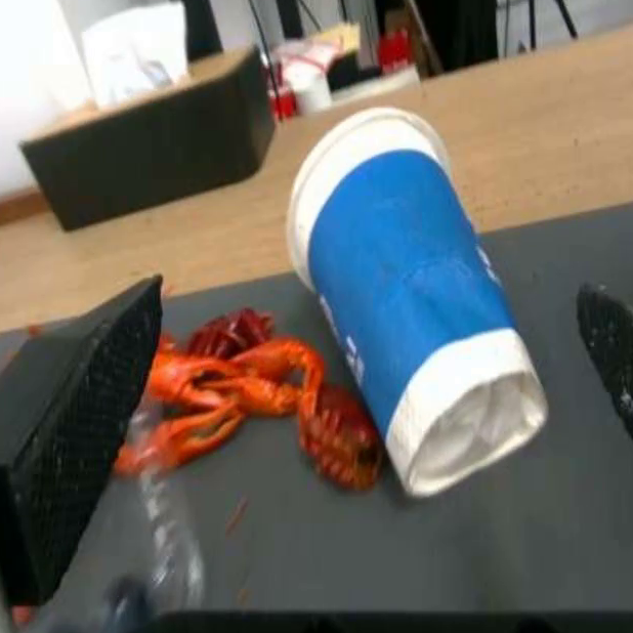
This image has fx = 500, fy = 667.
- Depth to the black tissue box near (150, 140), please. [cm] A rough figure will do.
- 47 cm from the camera.
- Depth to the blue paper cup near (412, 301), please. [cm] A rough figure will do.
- 19 cm from the camera.
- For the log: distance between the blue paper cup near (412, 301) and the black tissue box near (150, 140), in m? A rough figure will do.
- Around 0.35 m, point to point.
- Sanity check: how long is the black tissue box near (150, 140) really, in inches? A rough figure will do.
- Roughly 9 in.
